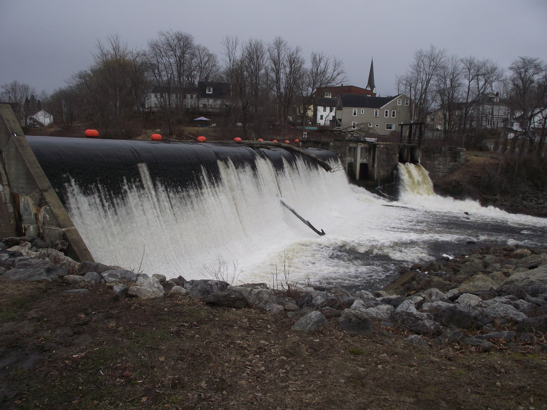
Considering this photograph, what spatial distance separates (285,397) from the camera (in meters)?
3.00

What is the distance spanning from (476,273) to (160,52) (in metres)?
44.3

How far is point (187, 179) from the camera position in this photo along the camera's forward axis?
10414mm

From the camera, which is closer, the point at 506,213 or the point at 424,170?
the point at 506,213

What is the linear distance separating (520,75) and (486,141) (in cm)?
694

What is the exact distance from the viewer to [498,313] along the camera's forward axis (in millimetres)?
5059

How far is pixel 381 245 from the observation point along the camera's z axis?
12836 mm

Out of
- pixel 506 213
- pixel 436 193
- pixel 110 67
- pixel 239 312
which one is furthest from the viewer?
pixel 110 67

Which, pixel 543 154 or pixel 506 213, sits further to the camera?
pixel 543 154

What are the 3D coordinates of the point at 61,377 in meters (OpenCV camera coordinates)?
(-1.73, 1.41, 2.92)

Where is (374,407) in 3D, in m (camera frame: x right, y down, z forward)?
(0.82, 1.64, 2.90)

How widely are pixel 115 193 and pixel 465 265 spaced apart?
10150 mm

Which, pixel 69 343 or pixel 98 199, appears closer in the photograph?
pixel 69 343

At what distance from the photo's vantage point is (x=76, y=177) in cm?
747

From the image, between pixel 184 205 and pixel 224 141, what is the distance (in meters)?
9.00

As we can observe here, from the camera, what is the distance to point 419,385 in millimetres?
3199

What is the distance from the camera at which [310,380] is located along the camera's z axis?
10.6 ft

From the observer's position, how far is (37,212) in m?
6.38

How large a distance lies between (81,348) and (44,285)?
177 cm

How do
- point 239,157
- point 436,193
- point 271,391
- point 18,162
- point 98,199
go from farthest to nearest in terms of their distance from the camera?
point 436,193 → point 239,157 → point 98,199 → point 18,162 → point 271,391

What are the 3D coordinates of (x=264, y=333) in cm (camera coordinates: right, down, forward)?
(-11, 149, 416)

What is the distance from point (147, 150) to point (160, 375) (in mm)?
7808

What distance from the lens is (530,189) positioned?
25.7m
